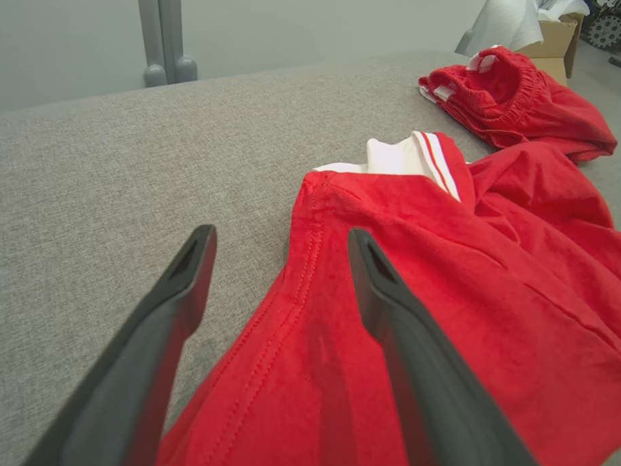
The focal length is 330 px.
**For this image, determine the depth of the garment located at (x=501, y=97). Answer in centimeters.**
28.8

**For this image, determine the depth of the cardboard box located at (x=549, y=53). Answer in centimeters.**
102.1

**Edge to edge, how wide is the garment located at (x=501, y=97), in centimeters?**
7.5

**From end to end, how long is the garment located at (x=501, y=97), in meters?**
0.141

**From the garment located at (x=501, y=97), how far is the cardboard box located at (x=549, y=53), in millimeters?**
1095

